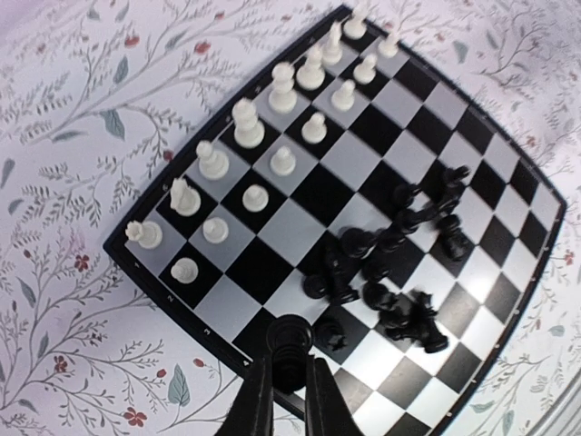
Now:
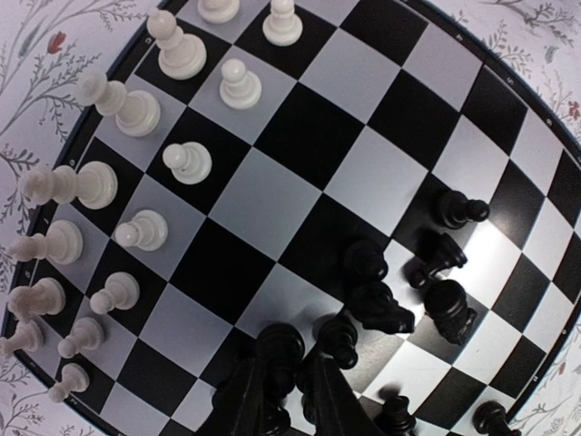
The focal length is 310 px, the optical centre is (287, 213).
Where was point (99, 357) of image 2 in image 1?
[215, 253]
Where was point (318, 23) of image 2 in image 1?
[381, 74]
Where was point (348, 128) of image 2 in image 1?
[395, 129]
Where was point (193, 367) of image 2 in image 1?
[293, 259]
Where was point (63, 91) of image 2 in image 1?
[209, 79]
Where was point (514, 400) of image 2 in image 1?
[502, 326]
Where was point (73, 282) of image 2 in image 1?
[212, 194]
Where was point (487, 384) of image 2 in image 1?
[482, 304]
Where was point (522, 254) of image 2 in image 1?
[494, 215]
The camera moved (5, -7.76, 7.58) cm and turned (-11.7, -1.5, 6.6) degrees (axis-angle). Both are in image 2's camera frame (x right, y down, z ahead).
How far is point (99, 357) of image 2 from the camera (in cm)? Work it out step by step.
In image 1: (215, 253)
Lens distortion: too large to triangulate
Estimated depth ≈ 11.7 cm
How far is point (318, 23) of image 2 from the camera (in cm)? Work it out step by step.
In image 1: (381, 74)
Lens distortion: too large to triangulate
Estimated depth ≈ 11.3 cm
